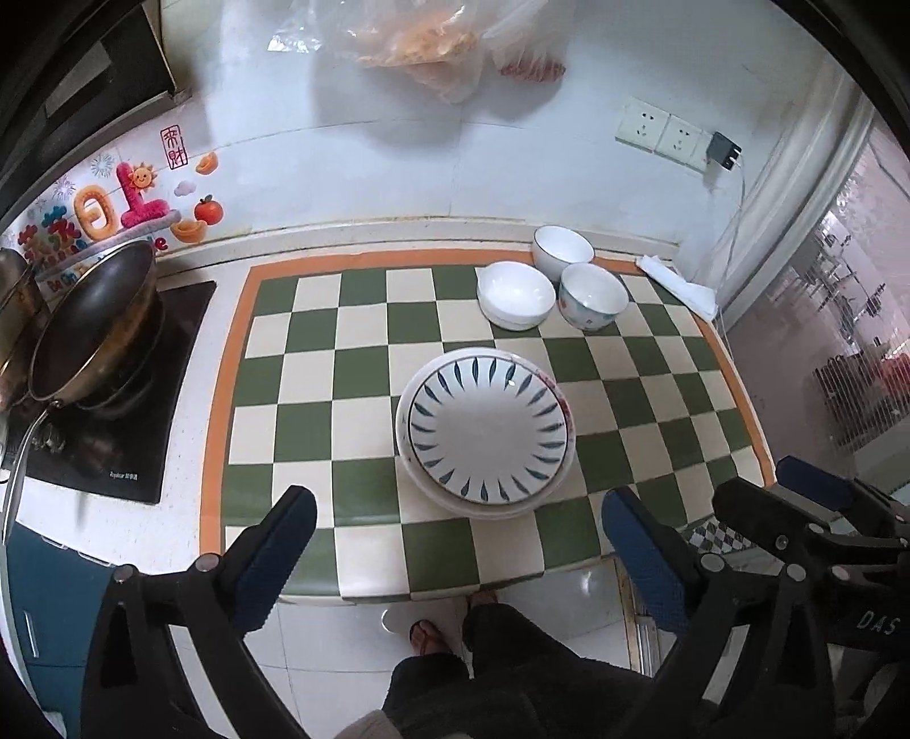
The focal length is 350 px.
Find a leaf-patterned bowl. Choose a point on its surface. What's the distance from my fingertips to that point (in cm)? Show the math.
Where the fingertips would meet: pixel (456, 476), depth ~ 13.1 cm
Leaf-patterned bowl: pixel (484, 430), depth ~ 40.0 cm
Ahead = object depth - fingertip depth = 40.0 - 13.1 = 26.9 cm
Right of the fingertips ~ 3.3 cm
Down from the fingertips ~ 1.6 cm
Distance = sqrt(ahead**2 + right**2 + down**2) = sqrt(26.9**2 + 3.3**2 + 1.6**2) = 27.1 cm
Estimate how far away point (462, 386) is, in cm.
41.4
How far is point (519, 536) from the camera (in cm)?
35.5
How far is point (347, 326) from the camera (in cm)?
47.5
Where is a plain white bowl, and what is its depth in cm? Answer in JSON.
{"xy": [516, 296], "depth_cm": 49.6}
